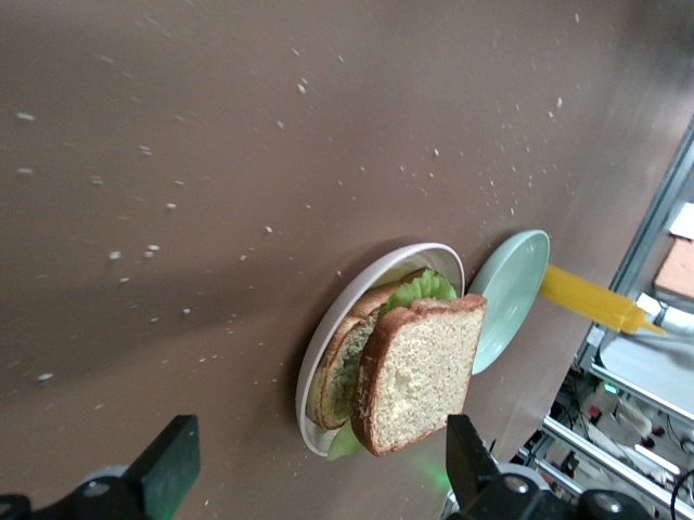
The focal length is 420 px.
> How far is the point at x=495, y=200 located from the point at x=424, y=277?
Options: 11cm | 16cm
16cm
> checking depth order, the point at x=135, y=109 or the point at x=424, y=277 nearer the camera?
Options: the point at x=135, y=109 | the point at x=424, y=277
the point at x=135, y=109
> how far away is the top slice at pixel x=418, y=375 from the camera in this shot
Options: 57cm | 31cm
31cm
> Give the depth of the point at x=492, y=437 relative to the camera.
Options: 63cm | 96cm
96cm
> Tell me the distance from the camera to the point at x=488, y=184.
Options: 196cm | 116cm | 69cm | 41cm
41cm
